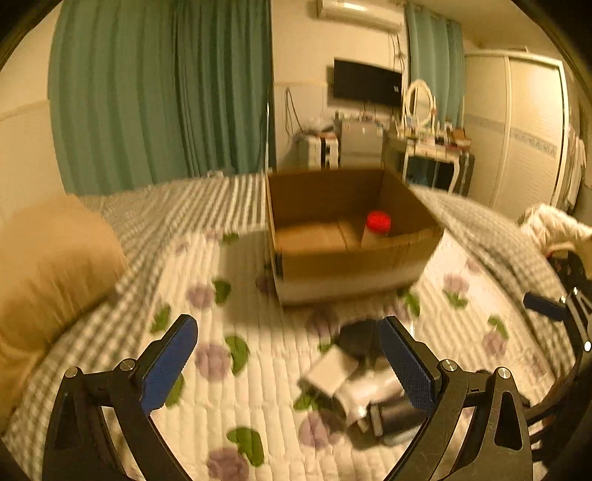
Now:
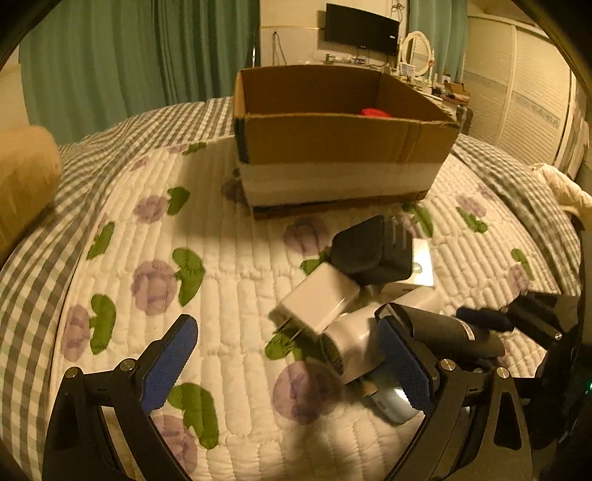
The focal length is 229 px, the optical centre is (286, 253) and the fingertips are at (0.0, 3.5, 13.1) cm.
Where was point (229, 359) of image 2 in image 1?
[269, 411]
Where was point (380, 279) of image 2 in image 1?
[374, 355]
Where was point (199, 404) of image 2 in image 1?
[250, 439]
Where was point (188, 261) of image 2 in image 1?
[237, 344]
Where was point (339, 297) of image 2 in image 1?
[344, 370]
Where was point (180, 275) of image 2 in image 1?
[231, 354]
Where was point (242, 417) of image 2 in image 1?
[278, 446]
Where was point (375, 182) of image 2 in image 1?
[374, 282]
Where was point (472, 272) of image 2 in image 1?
[450, 342]
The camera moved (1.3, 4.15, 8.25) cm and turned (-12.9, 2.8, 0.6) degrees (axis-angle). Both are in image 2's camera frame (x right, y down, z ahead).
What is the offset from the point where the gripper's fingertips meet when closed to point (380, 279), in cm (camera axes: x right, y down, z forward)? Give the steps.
Same point in image 1: (374, 355)
Lens distortion: too large to triangulate
Depth by eye ≈ 16.4 cm
Right of the camera ≈ 7.2 cm
Down from the camera ≈ 2.0 cm
From the fingertips = (right, down, depth) - fingertips = (7.2, 2.0, 16.4) - (0.0, 3.5, 13.1) = (7.2, -1.5, 3.3) cm
If I closed now, would that point be between the fingertips? no
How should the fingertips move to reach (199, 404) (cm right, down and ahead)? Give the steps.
Same point in image 1: (250, 439)
Lens distortion: too large to triangulate
Depth by eye ≈ 11.3 cm
Right of the camera ≈ -5.5 cm
Down from the camera ≈ 9.6 cm
From the fingertips = (right, down, depth) - fingertips = (-5.5, 9.6, 11.3) - (0.0, 3.5, 13.1) = (-5.5, 6.1, -1.8) cm
If I closed now, would that point be between the fingertips? no
